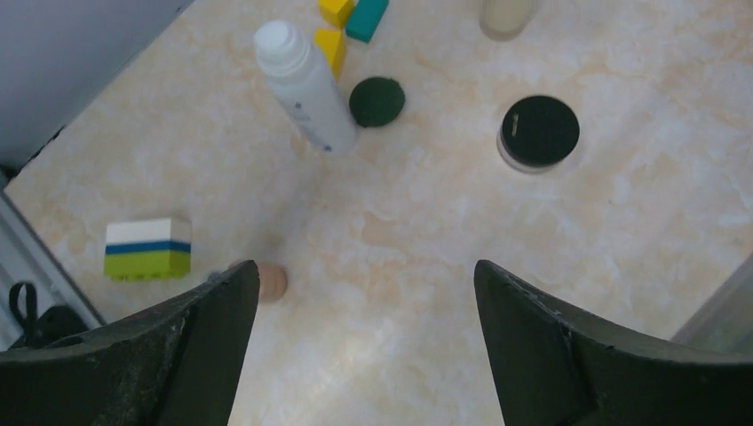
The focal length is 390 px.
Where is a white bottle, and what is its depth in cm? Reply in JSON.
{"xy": [294, 66], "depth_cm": 22.5}
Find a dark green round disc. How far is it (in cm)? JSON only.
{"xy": [377, 97], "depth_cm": 36.1}
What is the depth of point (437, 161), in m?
0.35
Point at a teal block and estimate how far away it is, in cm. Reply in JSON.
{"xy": [359, 35], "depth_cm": 37.3}
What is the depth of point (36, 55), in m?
0.40
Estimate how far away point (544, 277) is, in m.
0.32
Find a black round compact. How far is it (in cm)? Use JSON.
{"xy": [540, 130], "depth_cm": 31.7}
